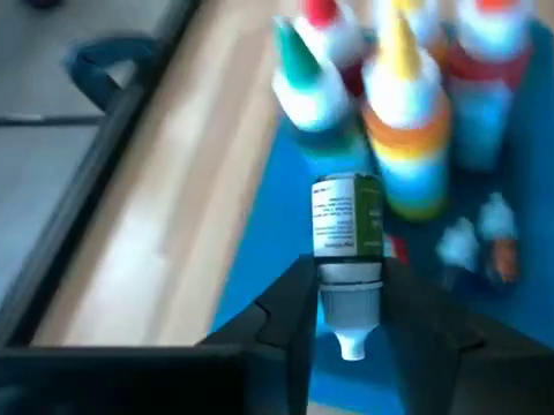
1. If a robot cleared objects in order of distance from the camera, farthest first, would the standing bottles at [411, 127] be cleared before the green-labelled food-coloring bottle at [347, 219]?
yes
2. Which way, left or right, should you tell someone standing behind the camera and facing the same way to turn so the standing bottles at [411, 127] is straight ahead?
right
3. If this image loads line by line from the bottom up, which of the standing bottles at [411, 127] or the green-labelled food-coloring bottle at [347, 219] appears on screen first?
the green-labelled food-coloring bottle
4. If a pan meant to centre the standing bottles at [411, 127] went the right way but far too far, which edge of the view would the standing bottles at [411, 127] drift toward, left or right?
left
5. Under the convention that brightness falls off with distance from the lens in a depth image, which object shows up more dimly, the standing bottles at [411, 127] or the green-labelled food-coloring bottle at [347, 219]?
the standing bottles
